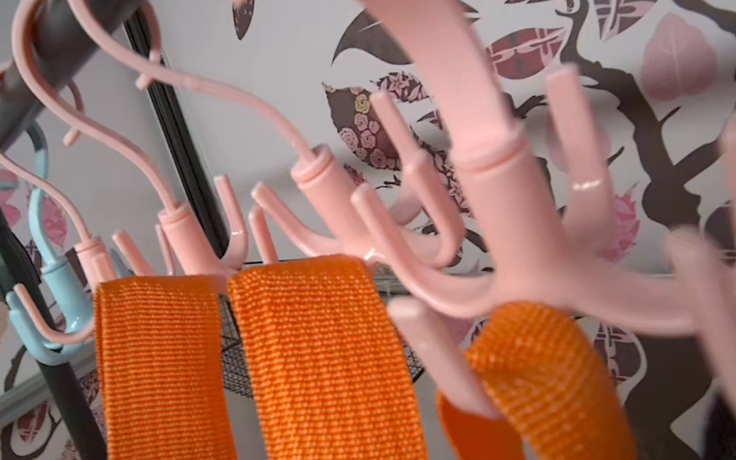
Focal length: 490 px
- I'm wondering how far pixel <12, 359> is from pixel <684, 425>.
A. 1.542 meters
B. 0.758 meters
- B
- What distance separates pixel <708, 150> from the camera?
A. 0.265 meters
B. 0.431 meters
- B
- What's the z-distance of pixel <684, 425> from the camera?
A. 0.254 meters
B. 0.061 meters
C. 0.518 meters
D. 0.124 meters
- C
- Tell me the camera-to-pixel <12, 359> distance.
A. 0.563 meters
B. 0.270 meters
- A
